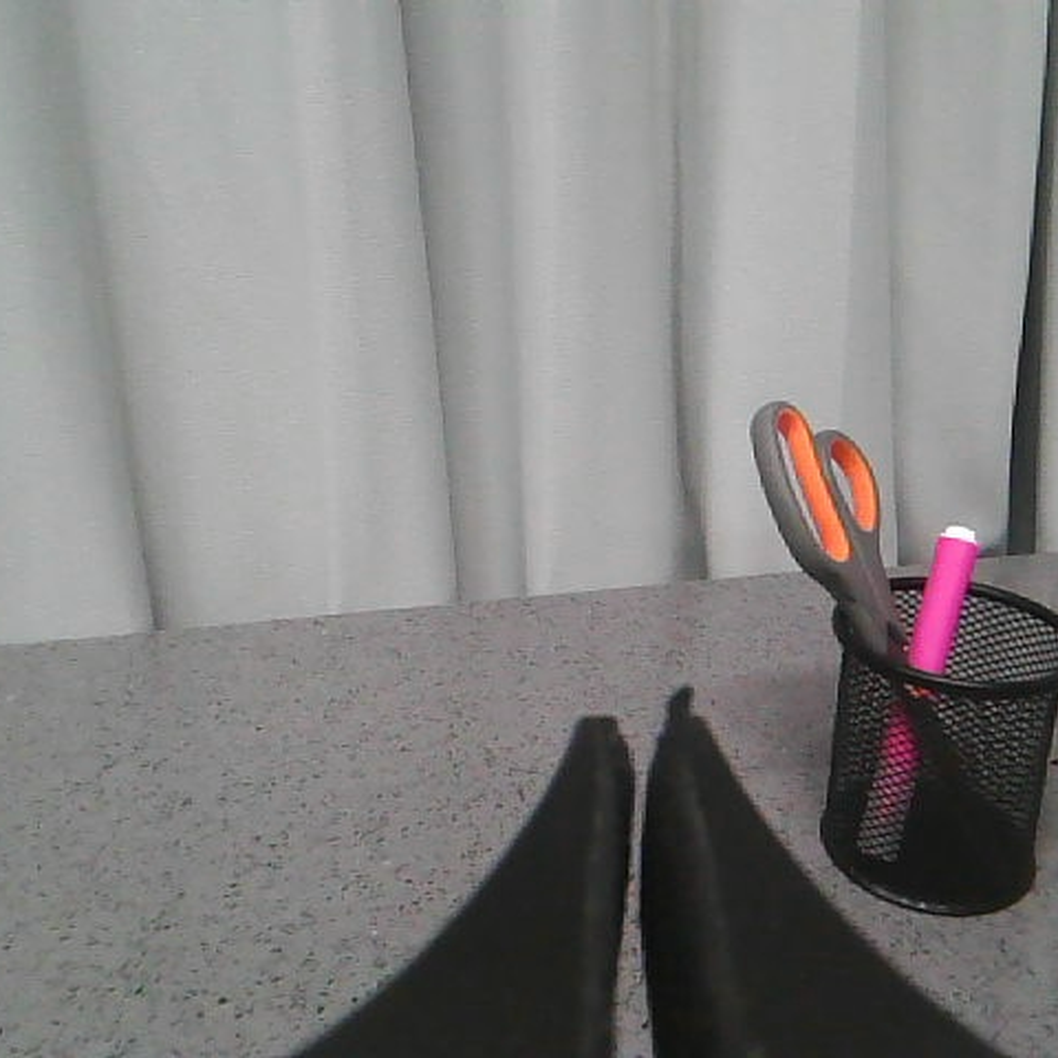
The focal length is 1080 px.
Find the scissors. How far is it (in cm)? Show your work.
Location: (829, 534)
Edge pixels: (795, 409), (876, 651)
Apparent span = sqrt((876 - 795)**2 + (651 - 409)**2) = 255 px
True span ~ 9.6 cm
Depth = focal length * true span / apparent span = 1080 * 9.6 / 255 = 40.7 cm
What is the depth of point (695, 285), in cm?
63.5
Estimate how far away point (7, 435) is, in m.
0.532
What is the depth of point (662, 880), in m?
0.091
